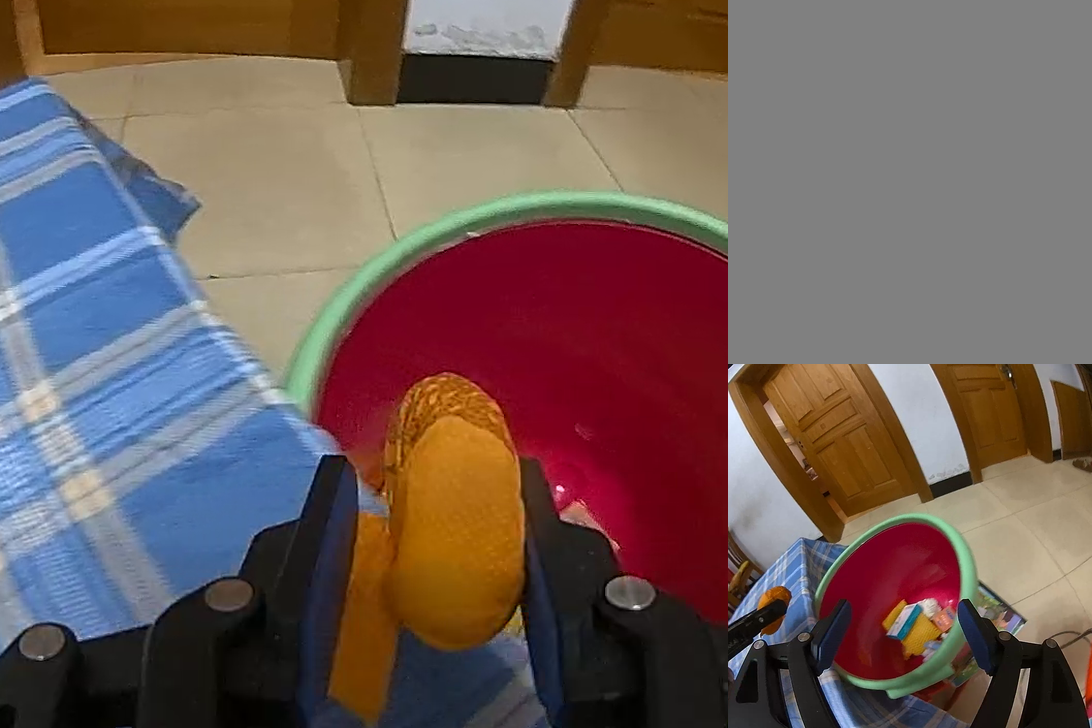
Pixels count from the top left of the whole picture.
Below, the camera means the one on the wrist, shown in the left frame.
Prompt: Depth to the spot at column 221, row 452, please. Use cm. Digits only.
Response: 17.7

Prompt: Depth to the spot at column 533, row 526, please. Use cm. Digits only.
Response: 9.5

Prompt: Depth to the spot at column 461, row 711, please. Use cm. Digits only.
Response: 13.7

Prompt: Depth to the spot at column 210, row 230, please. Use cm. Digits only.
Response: 104.4

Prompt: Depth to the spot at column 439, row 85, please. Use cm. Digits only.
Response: 127.2

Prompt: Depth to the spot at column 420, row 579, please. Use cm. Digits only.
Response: 9.3

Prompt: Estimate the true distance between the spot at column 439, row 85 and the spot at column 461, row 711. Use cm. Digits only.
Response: 133.1

